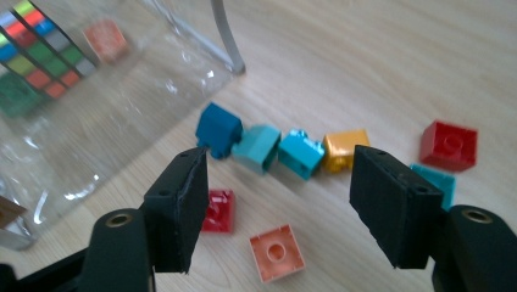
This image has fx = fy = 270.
**Asked to hand over the left-hand one of the two as seen in the picture, which would you give, the small red brick at (218, 209) or the teal bricks?**
The small red brick.

**If the arm swaps the places of the teal bricks and the small red brick at (218, 209), which way does the teal bricks travel in the image, right or left?**
Left.

**Ranked by vertical place in the image, with rank 1 nearest the top edge, which of the teal bricks or the small red brick at (218, 209) has the higher-numbered rank?**
The small red brick.

